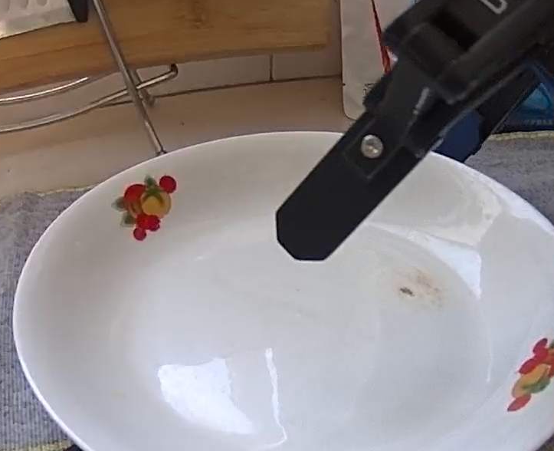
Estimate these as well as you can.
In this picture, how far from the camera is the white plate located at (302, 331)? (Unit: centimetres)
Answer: 18.8 cm
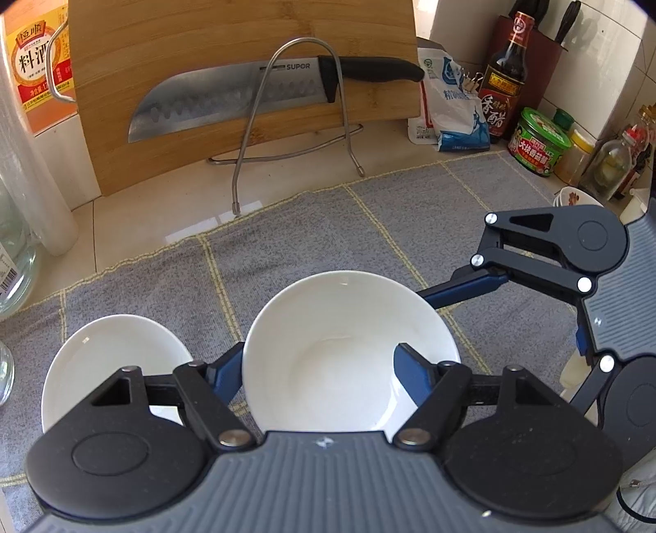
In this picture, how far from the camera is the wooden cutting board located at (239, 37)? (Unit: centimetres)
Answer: 18.9 cm
